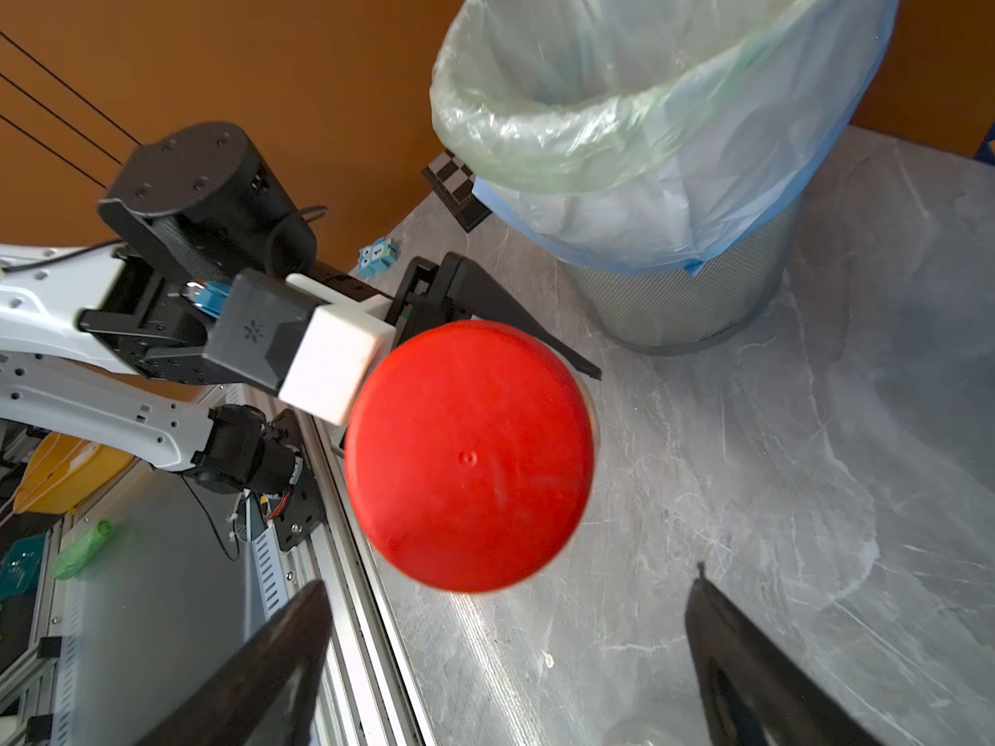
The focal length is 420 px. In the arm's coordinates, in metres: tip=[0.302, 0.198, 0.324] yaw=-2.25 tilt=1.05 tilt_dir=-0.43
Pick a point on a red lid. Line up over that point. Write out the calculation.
Red lid: pixel (468, 436)
Going straight down, the gripper lands at: (661, 622)
Error right in the picture ≈ -0.005 m
Error up in the picture ≈ 0.033 m
Picture right, in the arm's axes = (cos(yaw), sin(yaw)) = (cos(-2.25), sin(-2.25)) = (-0.628, -0.778)
Picture up, in the arm's axes = (-sin(yaw), cos(yaw)) = (0.778, -0.628)
Move = error right · picture right + error up · picture up = -0.005 · (-0.628, -0.778) + 0.033 · (0.778, -0.628) = (0.029, -0.017) m
Target = tip + move = (0.302, 0.198) + (0.029, -0.017) = (0.331, 0.181) m
Length of the move = √(0.029² + (-0.017)²) = 0.034 m
Lined up already (within 0.02 m)? 0.034 ≥ 0.02, so no
